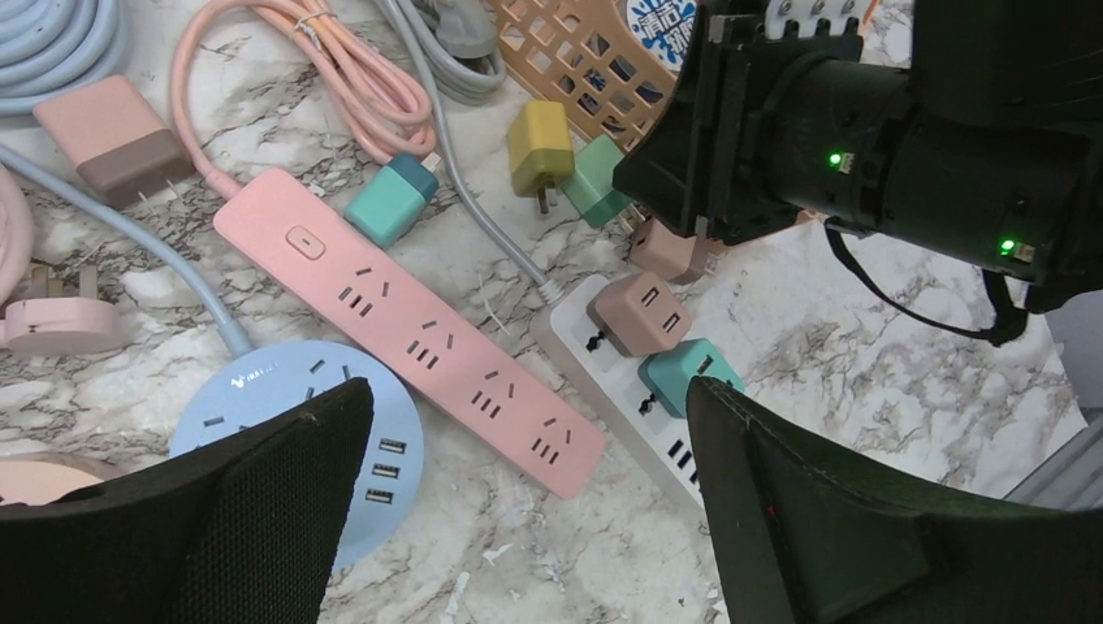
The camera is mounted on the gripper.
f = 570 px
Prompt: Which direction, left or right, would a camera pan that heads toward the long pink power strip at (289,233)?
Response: Left.

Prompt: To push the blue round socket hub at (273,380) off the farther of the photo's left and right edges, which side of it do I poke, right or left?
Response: Left.

